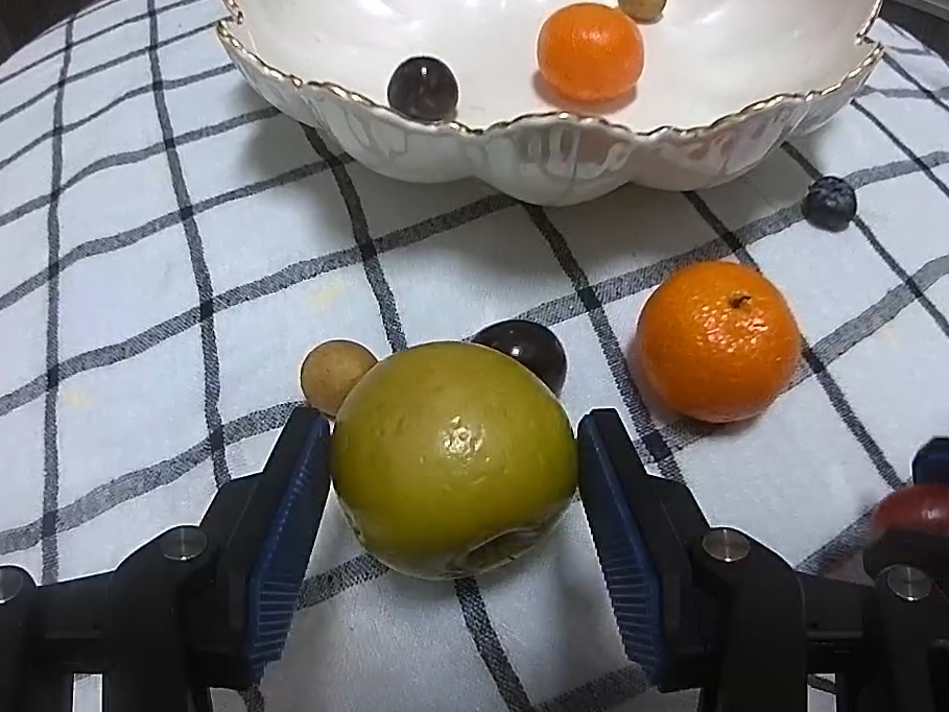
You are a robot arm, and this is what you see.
Q1. For someone behind the camera facing the same way, is the checked cloth seen at (133, 250) on their left-hand side?
A1. Yes

Q2. If something struck the checked cloth seen at (133, 250) on its right as seen in the photo, would the checked cloth seen at (133, 250) move toward the edge or the middle of the frame?
A2. The edge

Q3. If a depth image from this camera shows near things brighter, would the large yellow-green fruit seen at (451, 443) appear darker than the dark grape seen at (422, 89)?
A3. No

